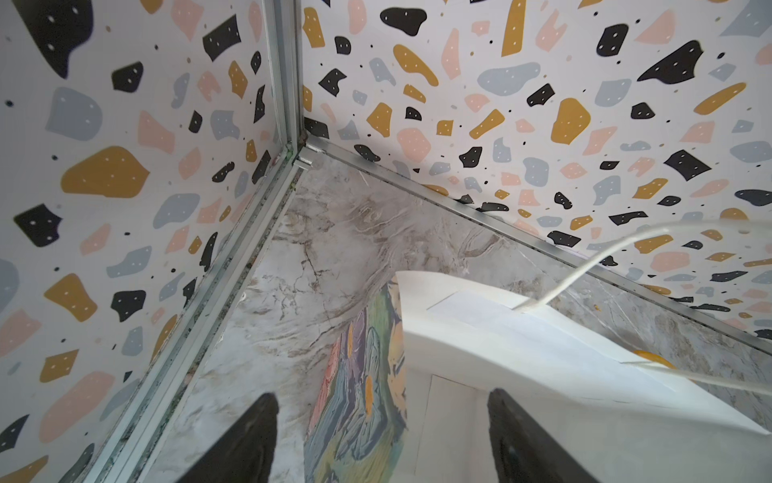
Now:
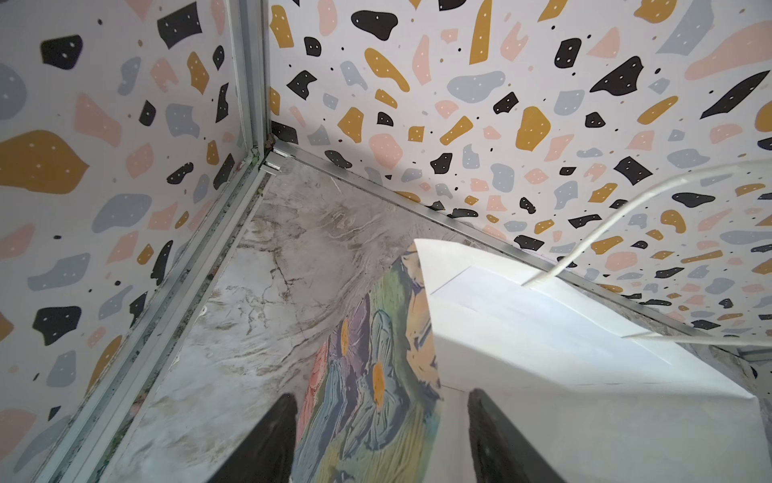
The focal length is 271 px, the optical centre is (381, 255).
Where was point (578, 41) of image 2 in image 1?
[625, 27]
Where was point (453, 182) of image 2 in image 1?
[482, 175]
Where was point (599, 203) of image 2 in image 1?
[646, 199]
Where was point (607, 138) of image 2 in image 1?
[656, 130]
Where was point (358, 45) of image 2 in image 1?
[387, 41]
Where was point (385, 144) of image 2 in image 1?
[413, 138]
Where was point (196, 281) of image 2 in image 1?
[237, 269]
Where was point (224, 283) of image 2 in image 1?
[261, 272]
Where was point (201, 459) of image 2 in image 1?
hidden
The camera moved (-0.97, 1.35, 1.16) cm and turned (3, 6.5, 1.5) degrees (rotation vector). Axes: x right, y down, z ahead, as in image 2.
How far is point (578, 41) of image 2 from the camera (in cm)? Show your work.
Same point in image 1: (625, 27)
Lens distortion: small, but non-square pixels can throw off triangulation
Estimated depth: about 28.1 cm
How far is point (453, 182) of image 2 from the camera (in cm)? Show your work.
Same point in image 1: (482, 175)
Lens distortion: small
Corrected for the turn = (482, 175) rotated by (-3, -6.5, -1.5) degrees = (445, 191)
Disparity in y = 191 - 182 = 9 px, too small to triangulate
Estimated depth: about 46.1 cm
